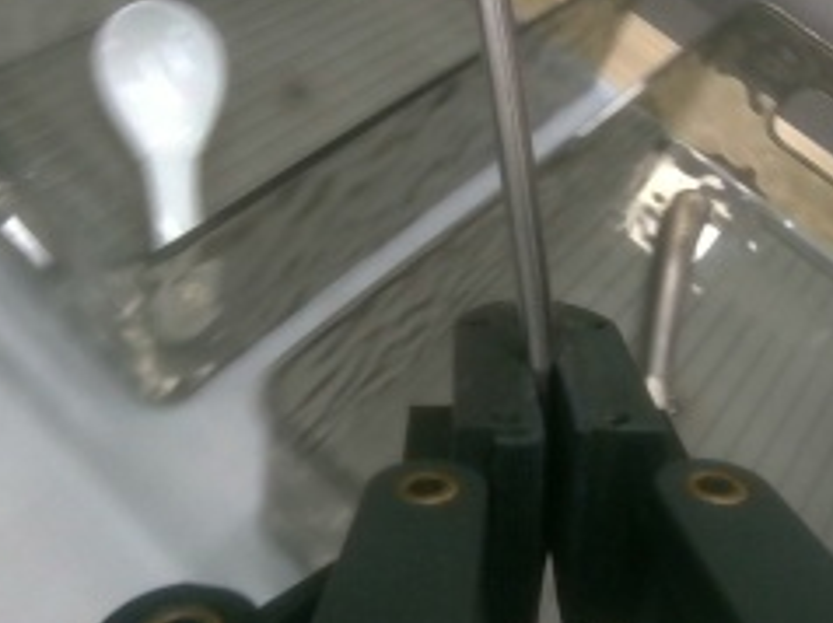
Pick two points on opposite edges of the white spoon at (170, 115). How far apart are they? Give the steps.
Real span ≈ 3.8 cm
Opposite edges: (121, 134), (223, 96)
Span in the image = sqrt((223 - 121)^2 + (134 - 96)^2) = 109 px
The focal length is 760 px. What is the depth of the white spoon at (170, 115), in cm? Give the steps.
Distance = focal length * real span / span in the image = 760 * 3.8 / 109 = 26.5 cm
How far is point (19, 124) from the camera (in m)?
0.267
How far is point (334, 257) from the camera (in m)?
0.248
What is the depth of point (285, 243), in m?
0.212
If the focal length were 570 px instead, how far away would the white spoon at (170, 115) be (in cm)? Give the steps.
Distance = focal length * real span / span in the image = 570 * 3.8 / 109 = 19.9 cm
